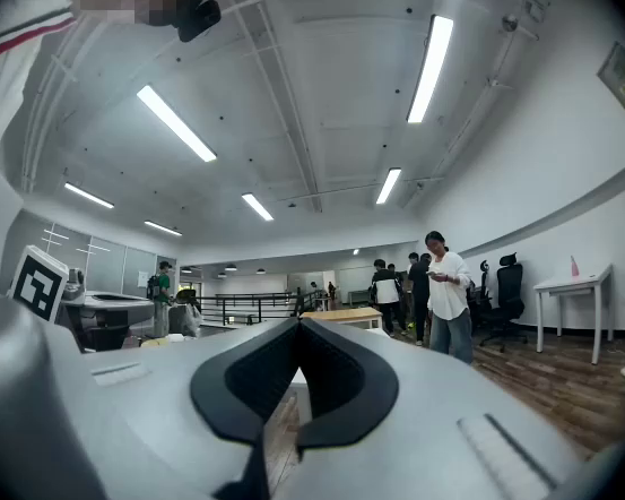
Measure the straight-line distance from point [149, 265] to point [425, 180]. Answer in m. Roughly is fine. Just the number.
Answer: 7.0
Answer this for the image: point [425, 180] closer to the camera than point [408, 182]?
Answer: yes
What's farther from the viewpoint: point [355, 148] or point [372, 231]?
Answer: point [372, 231]
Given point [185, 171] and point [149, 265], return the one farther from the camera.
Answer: point [149, 265]
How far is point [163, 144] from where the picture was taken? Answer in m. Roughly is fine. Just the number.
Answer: 1.8
